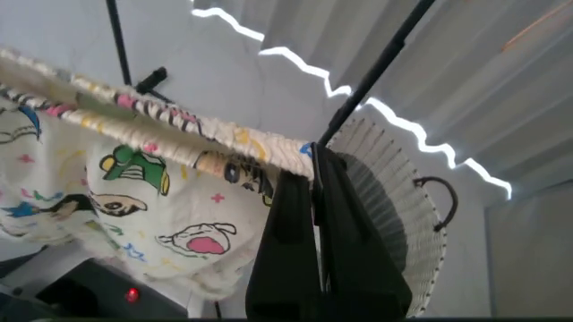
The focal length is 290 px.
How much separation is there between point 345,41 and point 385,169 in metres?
0.738

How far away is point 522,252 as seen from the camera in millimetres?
1185

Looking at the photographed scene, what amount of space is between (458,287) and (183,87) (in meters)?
1.412

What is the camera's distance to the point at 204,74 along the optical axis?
4.268ft

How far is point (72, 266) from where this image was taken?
605mm

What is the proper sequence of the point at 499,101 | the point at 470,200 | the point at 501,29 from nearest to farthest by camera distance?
the point at 501,29 → the point at 499,101 → the point at 470,200

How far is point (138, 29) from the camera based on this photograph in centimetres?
130.1

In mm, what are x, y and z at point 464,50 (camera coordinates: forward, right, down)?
(1152, 722, -446)

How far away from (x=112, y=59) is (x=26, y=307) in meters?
1.039

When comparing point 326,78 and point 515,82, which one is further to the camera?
point 326,78

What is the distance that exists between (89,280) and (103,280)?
2.8cm

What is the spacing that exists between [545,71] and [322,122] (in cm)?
88.3

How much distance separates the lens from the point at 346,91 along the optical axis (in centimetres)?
150.1

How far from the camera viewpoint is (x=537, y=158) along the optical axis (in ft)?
4.518

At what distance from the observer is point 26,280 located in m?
0.564

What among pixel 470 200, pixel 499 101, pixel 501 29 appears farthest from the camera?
pixel 470 200

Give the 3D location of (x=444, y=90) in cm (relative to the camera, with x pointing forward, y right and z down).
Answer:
(131.9, 73.3, -32.4)

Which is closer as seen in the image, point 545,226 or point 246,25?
point 545,226

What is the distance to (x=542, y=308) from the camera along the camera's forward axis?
3.353 feet

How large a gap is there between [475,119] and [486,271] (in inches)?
26.95

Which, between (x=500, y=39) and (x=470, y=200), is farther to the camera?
(x=470, y=200)

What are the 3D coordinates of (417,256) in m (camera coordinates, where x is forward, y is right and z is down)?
(0.762, 0.352, 0.251)

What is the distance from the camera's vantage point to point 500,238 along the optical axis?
1.300 metres
